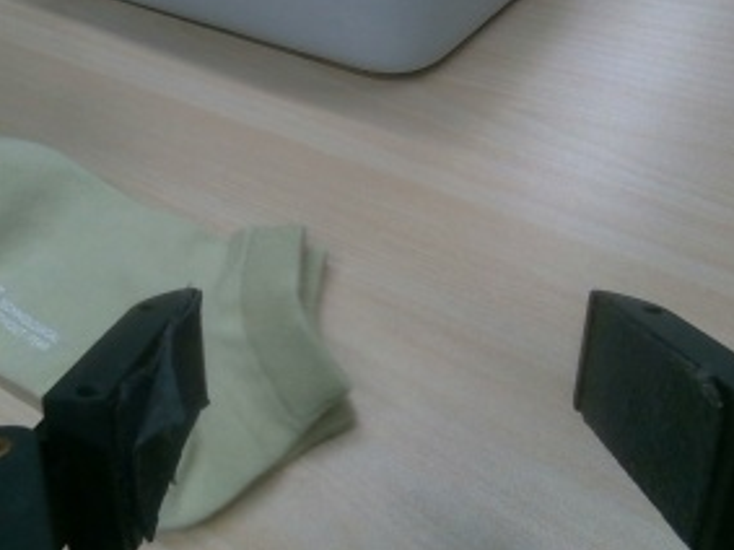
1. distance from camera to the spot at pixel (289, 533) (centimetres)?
13.9 cm
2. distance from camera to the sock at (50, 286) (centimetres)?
19.7 cm
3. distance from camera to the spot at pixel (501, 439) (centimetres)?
15.3 cm
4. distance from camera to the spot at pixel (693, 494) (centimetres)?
7.4 cm
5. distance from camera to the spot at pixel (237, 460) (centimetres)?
15.2 cm
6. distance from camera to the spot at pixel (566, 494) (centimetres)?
14.3 cm
